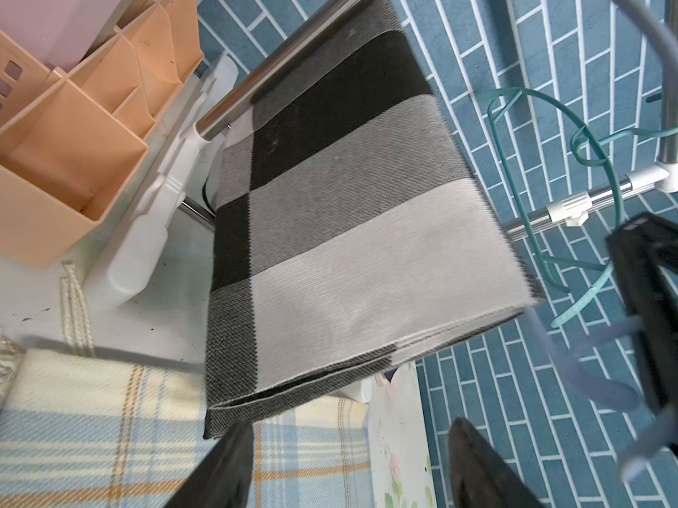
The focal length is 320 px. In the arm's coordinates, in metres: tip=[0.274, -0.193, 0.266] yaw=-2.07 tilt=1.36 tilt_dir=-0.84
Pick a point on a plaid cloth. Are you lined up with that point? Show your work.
Plaid cloth: at (368, 263)
Spot straight below the gripper: (21, 478)
Offset right in the picture ~ 0.053 m
Offset up in the picture ~ 0.096 m
Picture right, in the arm's axes = (cos(yaw), sin(yaw)) = (cos(-2.07), sin(-2.07)) = (-0.479, -0.878)
Picture up, in the arm's axes = (-sin(yaw), cos(yaw)) = (0.878, -0.479)
Move = offset right * picture right + offset up * picture up = 0.053 * (-0.479, -0.878) + 0.096 * (0.878, -0.479) = (0.059, -0.093) m
New position = tip + move = (0.274, -0.193) + (0.059, -0.093) = (0.333, -0.286) m
Length of the move = sqrt(0.059**2 + (-0.093)**2) = 0.110 m
Lined up (within 0.02 m)? 0.110 >= 0.02, so no
